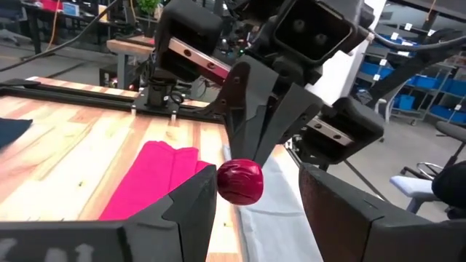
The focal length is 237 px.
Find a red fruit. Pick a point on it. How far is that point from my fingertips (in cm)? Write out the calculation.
Where the fingertips would meet: at (256, 174), depth ~ 11.0 cm
Red fruit: at (239, 181), depth ~ 11.1 cm
Forward = object depth - fingertip depth = 11.1 - 11.0 = 0.1 cm
Right of the fingertips ~ -0.8 cm
Down from the fingertips ~ 0.4 cm
Straight-line distance = sqrt(forward**2 + right**2 + down**2) = sqrt(0.1**2 + (-0.8)**2 + 0.4**2) = 0.9 cm
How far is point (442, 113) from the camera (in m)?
5.213
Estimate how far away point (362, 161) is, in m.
2.892
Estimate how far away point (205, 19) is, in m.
0.167
